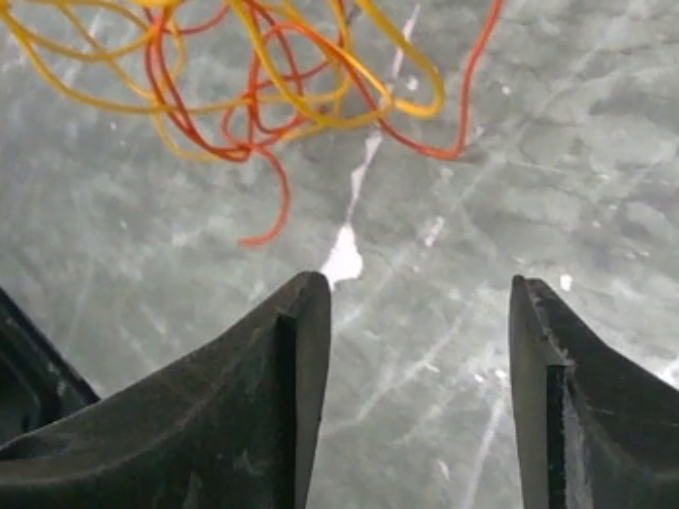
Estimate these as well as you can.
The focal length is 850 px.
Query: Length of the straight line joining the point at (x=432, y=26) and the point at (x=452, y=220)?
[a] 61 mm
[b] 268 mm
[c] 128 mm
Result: a
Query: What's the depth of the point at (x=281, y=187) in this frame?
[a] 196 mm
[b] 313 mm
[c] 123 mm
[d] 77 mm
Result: b
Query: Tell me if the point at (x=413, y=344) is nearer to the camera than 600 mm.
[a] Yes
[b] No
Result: a
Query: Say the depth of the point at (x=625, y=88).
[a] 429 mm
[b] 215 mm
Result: b
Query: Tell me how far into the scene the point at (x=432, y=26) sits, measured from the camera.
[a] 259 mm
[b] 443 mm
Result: a
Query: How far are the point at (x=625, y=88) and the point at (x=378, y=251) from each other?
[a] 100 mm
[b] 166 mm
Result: a
